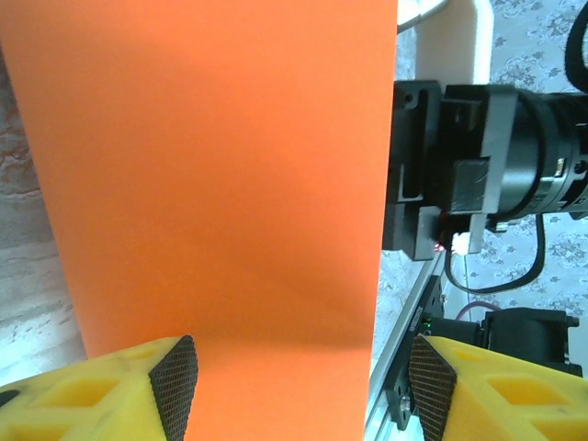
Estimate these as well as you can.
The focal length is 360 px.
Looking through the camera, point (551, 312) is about 35 cm away.
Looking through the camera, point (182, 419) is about 8 cm away.
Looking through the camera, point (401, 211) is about 14 cm away.
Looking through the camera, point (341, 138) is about 9 cm away.
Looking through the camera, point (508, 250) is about 64 cm away.
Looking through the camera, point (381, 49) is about 8 cm away.
